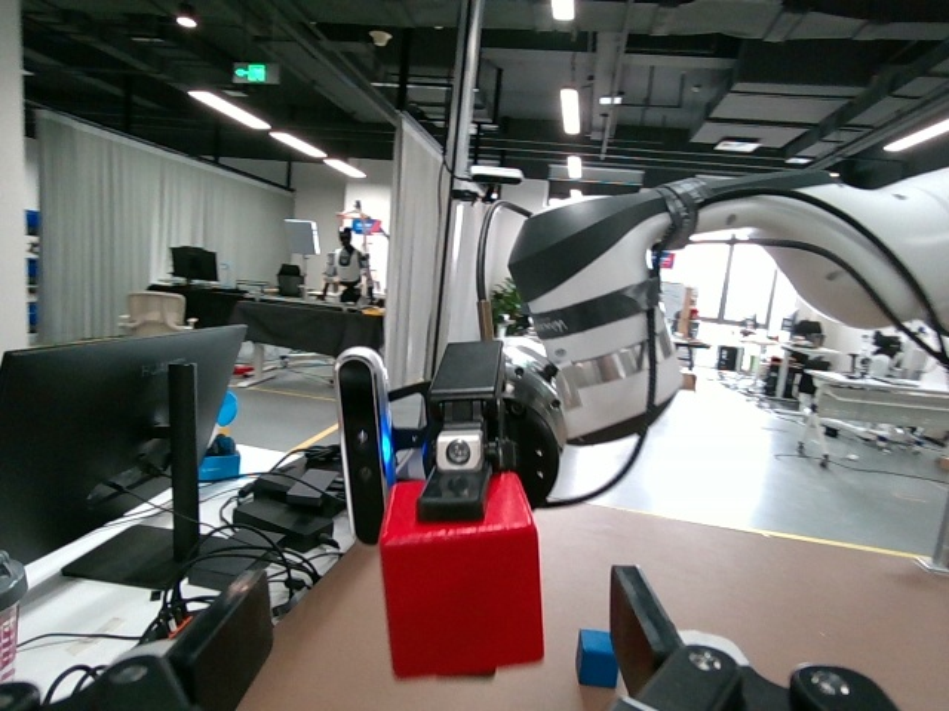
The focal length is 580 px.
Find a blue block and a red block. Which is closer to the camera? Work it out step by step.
Blue block: pixel (598, 670), depth ≈ 75.9 cm
Red block: pixel (463, 581), depth ≈ 23.0 cm
Comparison: 23.0 < 75.9
Closer to the camera: red block
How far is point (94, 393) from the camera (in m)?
0.797
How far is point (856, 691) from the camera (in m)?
0.092
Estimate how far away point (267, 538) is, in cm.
102.3
